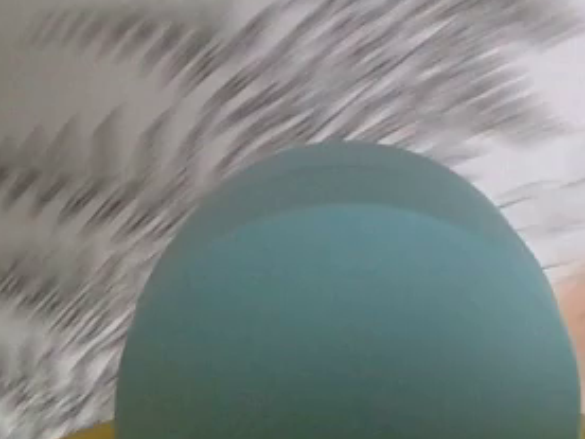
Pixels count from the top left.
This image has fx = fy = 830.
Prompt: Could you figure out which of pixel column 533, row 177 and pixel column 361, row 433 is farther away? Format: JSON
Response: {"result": "pixel column 533, row 177"}

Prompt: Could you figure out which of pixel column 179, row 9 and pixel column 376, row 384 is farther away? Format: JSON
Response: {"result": "pixel column 179, row 9"}

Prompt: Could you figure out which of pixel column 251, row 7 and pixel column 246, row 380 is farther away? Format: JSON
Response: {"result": "pixel column 251, row 7"}

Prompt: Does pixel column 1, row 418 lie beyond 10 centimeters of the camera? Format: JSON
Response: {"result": true}

